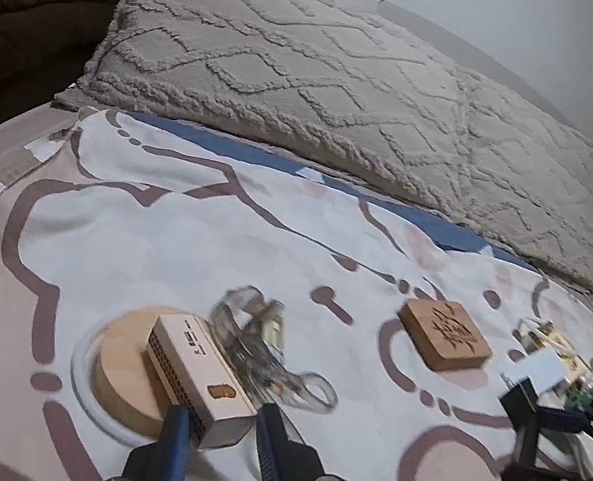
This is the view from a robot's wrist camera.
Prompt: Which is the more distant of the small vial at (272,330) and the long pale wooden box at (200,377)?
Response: small vial

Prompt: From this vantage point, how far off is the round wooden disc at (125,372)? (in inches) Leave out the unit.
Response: 5.1

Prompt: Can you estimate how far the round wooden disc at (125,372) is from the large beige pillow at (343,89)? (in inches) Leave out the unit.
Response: 20.9

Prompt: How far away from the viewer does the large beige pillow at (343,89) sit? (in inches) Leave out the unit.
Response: 21.6

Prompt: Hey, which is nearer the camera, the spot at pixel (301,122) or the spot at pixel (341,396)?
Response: spot at pixel (341,396)

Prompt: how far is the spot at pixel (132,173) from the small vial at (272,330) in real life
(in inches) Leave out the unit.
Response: 6.9

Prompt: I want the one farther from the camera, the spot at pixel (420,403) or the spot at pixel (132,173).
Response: spot at pixel (132,173)

